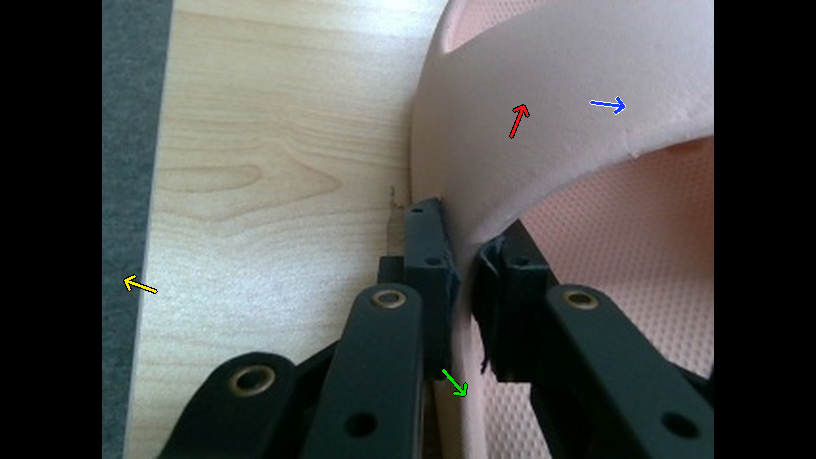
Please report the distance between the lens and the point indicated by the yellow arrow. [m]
0.699

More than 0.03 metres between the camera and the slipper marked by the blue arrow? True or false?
True

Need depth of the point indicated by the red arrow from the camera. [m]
0.087

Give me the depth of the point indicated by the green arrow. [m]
0.089

